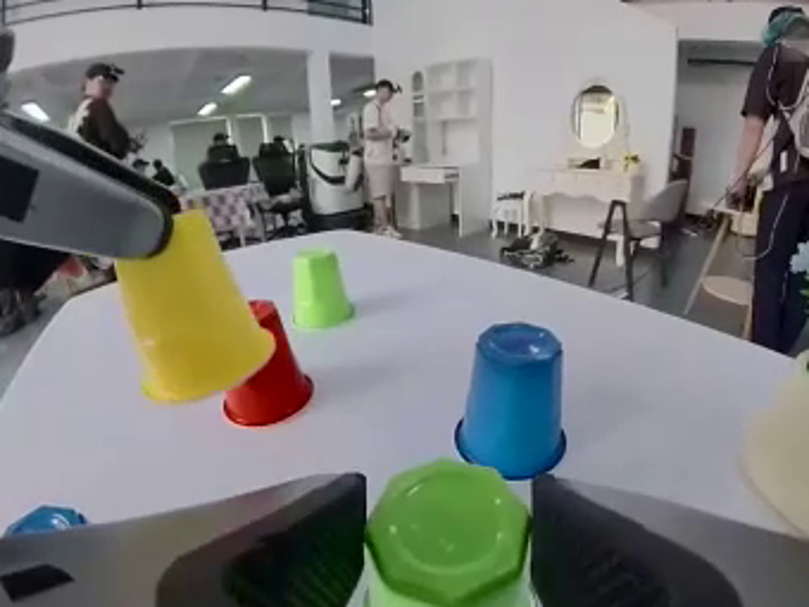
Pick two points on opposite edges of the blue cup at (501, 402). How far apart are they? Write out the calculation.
Physical size ≈ 5.4 cm
Endpoints: (467, 402), (560, 402)
Apparent size = 560 - 467 = 93 px
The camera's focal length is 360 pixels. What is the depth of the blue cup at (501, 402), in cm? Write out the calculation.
Depth = focal length · physical size / apparent size = 360 · 5.4 / 93 = 20.9 cm
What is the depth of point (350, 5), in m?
4.513
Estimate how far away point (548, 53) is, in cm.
333.0
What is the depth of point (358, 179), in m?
4.360
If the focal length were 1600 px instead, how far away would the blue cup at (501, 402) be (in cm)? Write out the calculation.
Depth = focal length · physical size / apparent size = 1600 · 5.4 / 93 = 92.9 cm
